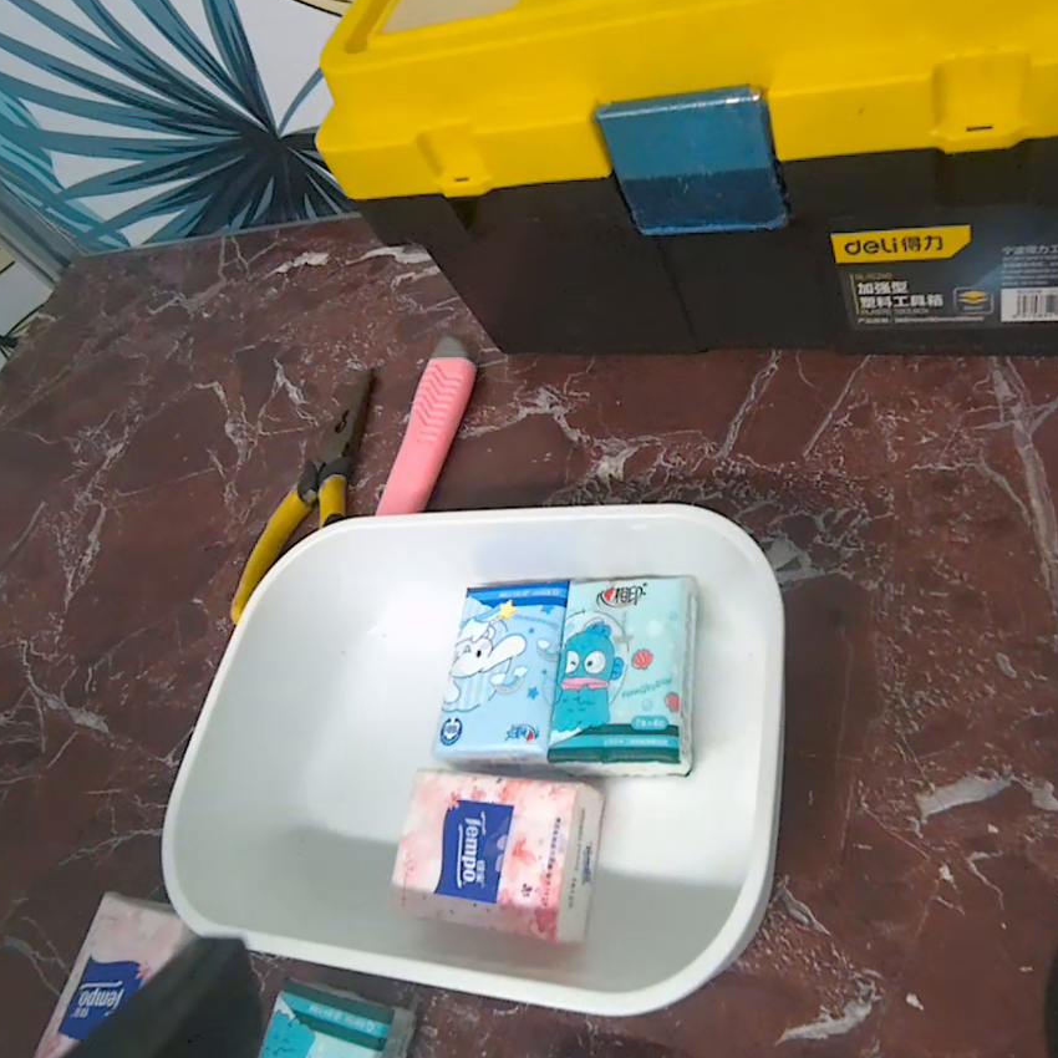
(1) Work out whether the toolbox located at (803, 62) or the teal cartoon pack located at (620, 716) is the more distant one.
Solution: teal cartoon pack
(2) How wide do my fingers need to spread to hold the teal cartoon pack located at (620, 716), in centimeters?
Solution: 5.5
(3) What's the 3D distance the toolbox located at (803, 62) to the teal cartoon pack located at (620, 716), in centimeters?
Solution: 23.2
